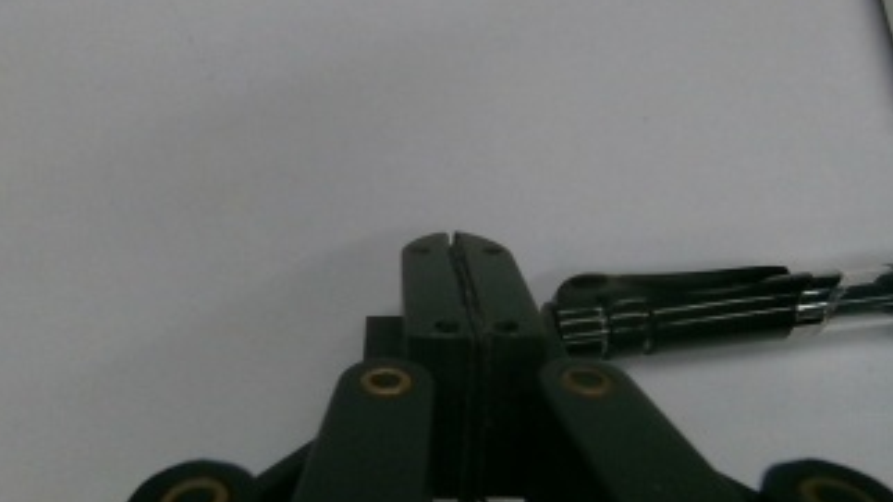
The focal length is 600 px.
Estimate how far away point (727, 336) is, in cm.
10.9
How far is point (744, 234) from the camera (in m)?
0.124
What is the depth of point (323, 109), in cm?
13.8
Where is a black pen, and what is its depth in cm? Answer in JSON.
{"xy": [628, 314], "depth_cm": 10.7}
